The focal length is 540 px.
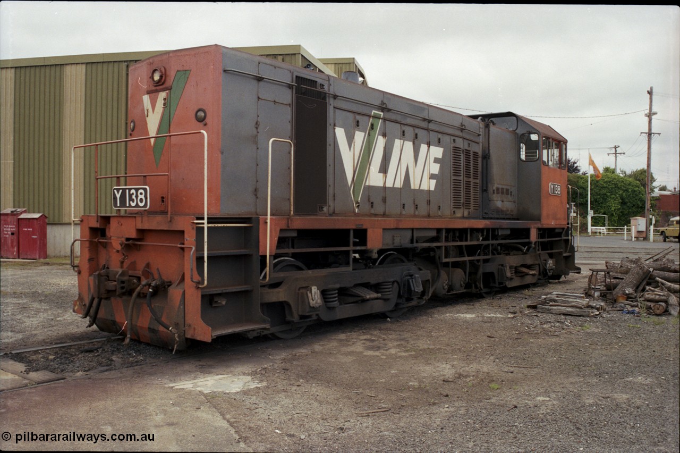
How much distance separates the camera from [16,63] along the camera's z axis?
18750 mm

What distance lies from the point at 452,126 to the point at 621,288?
14.0 feet

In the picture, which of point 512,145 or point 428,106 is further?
point 512,145

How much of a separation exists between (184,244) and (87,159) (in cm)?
1484

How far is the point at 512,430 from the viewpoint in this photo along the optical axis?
389 centimetres

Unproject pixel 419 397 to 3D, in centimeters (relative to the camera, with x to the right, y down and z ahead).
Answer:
(69, 149, 467)

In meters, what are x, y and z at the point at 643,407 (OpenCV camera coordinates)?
(2.48, 1.48, 4.38)

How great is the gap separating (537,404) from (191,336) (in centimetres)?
329

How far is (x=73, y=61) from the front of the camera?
59.8 ft

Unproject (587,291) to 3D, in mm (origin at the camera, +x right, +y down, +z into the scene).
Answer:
(4799, 1252, 10391)

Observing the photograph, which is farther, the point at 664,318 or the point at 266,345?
the point at 664,318

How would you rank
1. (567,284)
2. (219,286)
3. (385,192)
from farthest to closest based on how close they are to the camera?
1. (567,284)
2. (385,192)
3. (219,286)

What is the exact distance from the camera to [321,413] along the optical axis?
4.25m

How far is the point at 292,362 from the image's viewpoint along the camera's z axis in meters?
5.77

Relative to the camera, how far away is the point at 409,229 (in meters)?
8.43

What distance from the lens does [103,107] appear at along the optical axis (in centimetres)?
1812

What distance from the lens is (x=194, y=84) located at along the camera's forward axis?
20.0 feet

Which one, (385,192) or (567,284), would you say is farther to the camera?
(567,284)

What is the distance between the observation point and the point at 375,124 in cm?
809

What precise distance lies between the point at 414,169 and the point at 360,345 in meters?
3.45

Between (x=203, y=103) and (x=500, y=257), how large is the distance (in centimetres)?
713

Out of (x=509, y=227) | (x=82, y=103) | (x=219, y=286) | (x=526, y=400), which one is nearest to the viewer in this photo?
(x=526, y=400)

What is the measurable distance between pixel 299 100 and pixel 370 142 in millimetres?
1504
